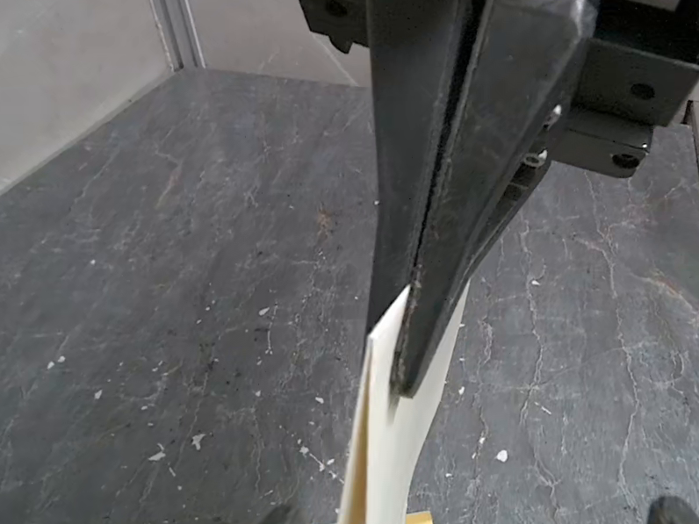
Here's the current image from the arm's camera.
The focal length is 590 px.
> Give me the range from the camera to the surface at 200,349. Give it in cm. A rough figure will do.
49
> Guess how far the surface at 279,183 is from the lens. Give it in cm. A rough figure will do.
65
> Distance, the surface at 219,396 to the surface at 230,372 (cm)? A rough figure will do.
2
> Check if the surface at 230,372 is closer to camera than the surface at 244,133. (Y/N)
Y
> Between the surface at 219,396 and the surface at 696,53, which is at greater depth?
surface at 219,396
